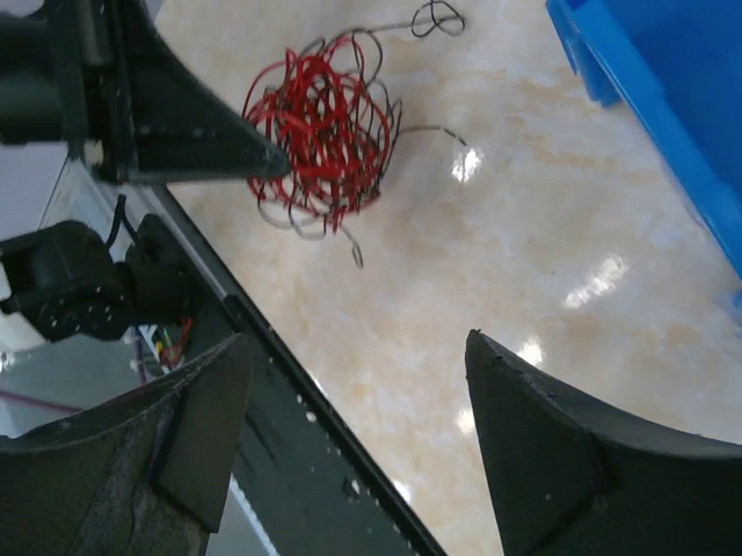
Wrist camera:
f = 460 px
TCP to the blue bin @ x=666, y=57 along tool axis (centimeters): 17
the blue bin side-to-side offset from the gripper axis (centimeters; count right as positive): 16
